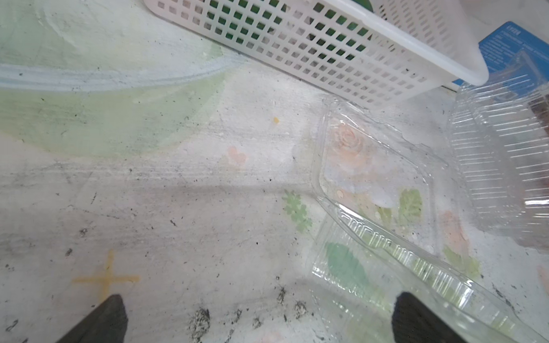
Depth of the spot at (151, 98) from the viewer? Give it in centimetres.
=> approximately 20.8 centimetres
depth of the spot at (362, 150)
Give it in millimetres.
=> approximately 296 millimetres
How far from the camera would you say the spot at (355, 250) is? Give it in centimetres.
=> approximately 23.9 centimetres
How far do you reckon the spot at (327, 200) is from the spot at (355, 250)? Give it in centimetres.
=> approximately 4.5 centimetres
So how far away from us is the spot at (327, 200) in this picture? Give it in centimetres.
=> approximately 24.7 centimetres
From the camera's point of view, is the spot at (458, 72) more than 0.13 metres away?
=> yes
